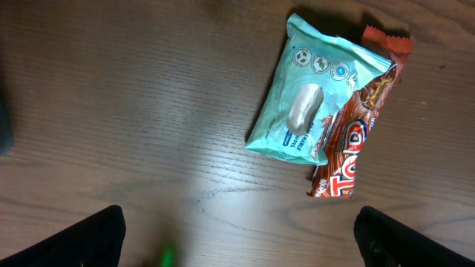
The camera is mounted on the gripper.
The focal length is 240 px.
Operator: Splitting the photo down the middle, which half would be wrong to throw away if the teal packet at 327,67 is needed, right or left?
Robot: Right
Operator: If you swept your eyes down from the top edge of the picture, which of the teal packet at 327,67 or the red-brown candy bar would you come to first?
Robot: The teal packet
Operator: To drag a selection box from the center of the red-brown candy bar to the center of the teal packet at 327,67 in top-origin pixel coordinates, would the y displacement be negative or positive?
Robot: Negative
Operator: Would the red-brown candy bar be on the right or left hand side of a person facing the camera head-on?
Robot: Left
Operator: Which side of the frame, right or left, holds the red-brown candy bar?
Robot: Right
